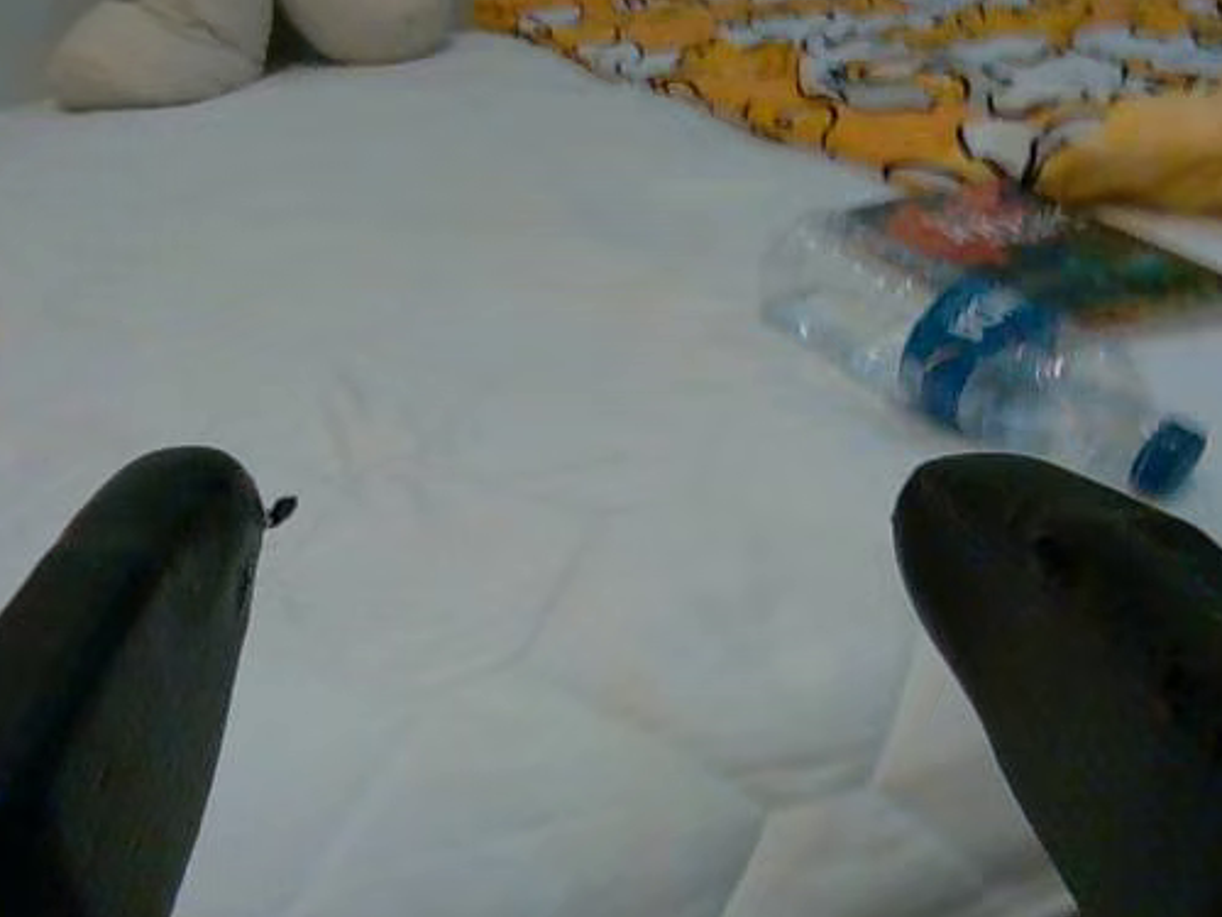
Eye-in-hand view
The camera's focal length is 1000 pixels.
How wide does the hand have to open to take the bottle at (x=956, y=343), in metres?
Something like 0.064 m.
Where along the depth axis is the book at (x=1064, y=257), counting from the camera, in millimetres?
Looks like 545 mm.
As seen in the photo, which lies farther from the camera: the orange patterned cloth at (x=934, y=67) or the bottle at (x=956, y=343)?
The orange patterned cloth, I'd say.
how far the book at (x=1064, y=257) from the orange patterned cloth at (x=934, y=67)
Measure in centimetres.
It comes to 42.8 cm.
